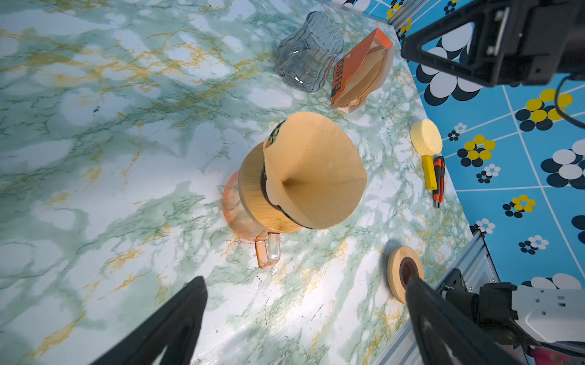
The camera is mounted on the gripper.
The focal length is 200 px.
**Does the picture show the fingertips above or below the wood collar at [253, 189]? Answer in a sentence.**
In the picture, the fingertips are below the wood collar at [253, 189].

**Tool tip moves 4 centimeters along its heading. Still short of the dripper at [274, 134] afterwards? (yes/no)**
yes

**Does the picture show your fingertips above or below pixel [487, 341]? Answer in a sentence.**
The fingertips appear above pixel [487, 341] in the picture.

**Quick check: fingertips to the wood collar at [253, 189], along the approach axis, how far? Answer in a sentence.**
Only counting the approach direction, the wood collar at [253, 189] is forward of the fingertip plane by 11.6 centimeters.

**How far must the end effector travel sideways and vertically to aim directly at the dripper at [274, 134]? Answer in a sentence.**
The gripper is lined up with the dripper at [274, 134] once it moves 2.3 centimeters to the left and 3.7 centimeters up.

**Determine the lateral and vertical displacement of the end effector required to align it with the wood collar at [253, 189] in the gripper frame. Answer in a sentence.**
The in-plane displacement from the gripper axis to the wood collar at [253, 189] amounts to 5.0 centimeters to the left and 2.2 centimeters down.

